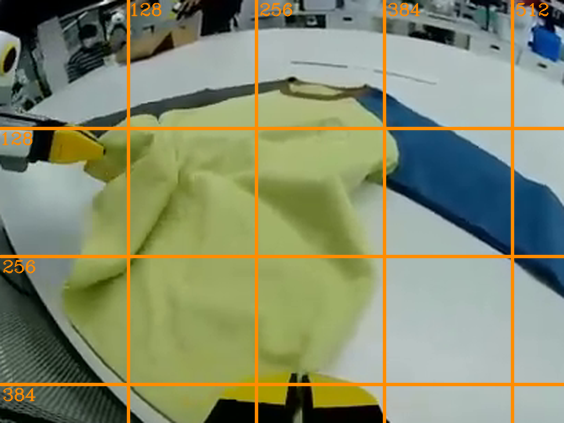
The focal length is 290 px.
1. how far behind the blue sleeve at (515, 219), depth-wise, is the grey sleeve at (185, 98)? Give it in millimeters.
274
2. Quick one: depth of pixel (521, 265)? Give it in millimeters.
151
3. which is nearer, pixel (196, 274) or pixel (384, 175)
pixel (196, 274)
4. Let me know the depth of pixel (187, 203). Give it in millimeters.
213
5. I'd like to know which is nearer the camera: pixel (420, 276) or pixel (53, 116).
pixel (420, 276)
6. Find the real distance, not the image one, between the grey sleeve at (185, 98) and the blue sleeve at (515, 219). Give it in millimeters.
484
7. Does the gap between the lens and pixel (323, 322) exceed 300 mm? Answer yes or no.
no
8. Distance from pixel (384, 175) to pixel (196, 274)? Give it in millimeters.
162
